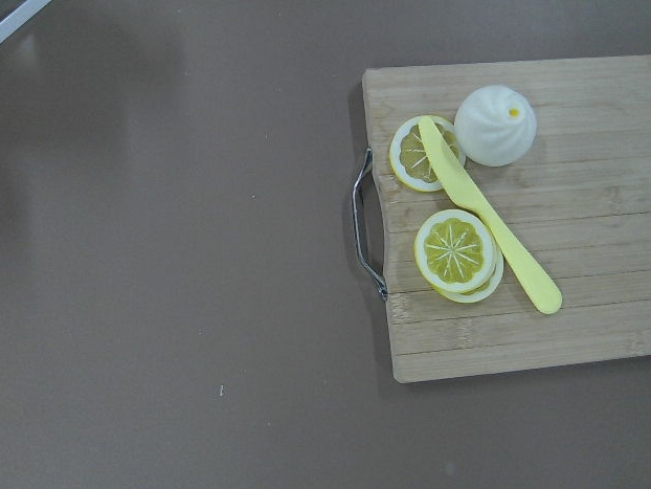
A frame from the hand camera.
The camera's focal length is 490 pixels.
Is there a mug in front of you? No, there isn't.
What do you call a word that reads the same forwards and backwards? A palindrome
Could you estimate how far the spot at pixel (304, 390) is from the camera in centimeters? roughly 35.5 centimetres
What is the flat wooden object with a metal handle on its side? A cutting board
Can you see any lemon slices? Yes, there are lemon slices in view.
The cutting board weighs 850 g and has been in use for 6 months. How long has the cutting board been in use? The cutting board has been in use for 6 months.
